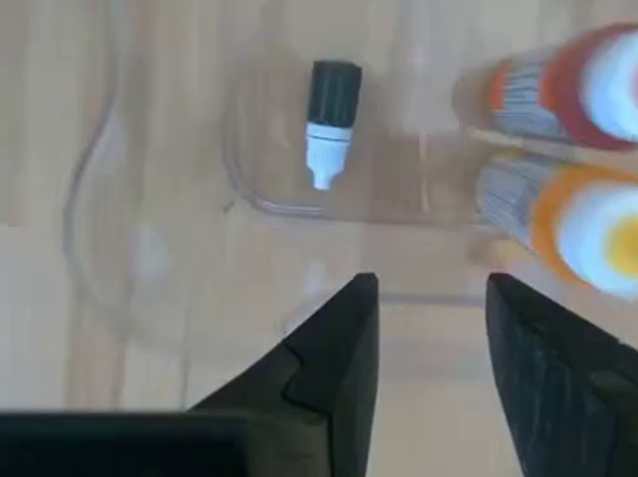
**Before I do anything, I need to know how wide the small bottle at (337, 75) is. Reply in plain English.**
I'd say 0.017 m.

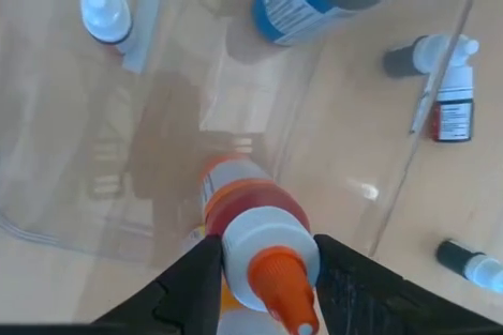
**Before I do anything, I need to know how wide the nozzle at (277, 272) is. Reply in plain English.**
I'd say 0.012 m.

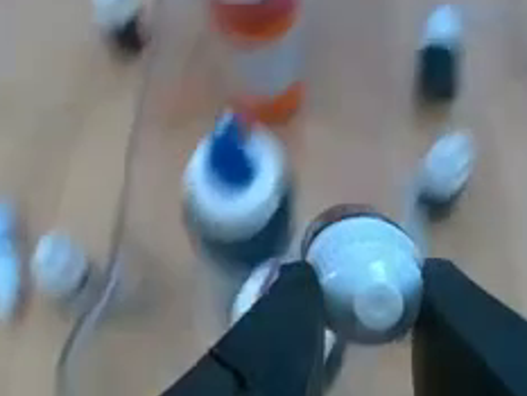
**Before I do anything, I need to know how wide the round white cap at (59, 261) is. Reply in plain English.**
I'd say 0.023 m.

